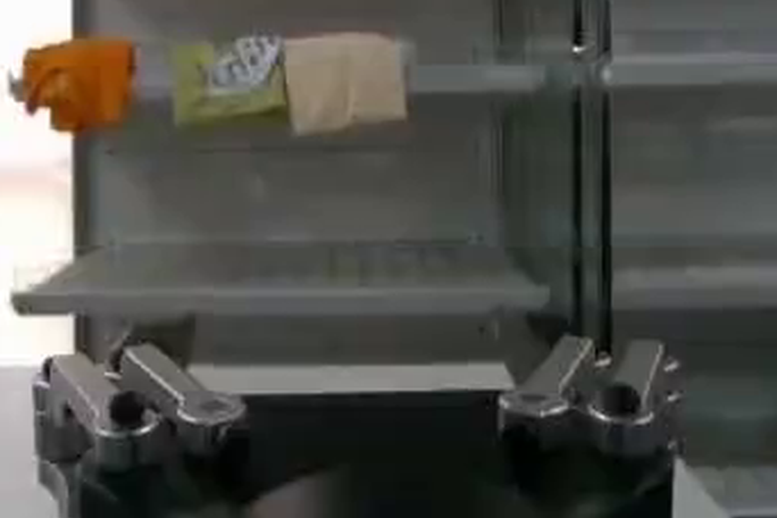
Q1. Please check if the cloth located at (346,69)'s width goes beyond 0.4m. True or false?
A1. False.

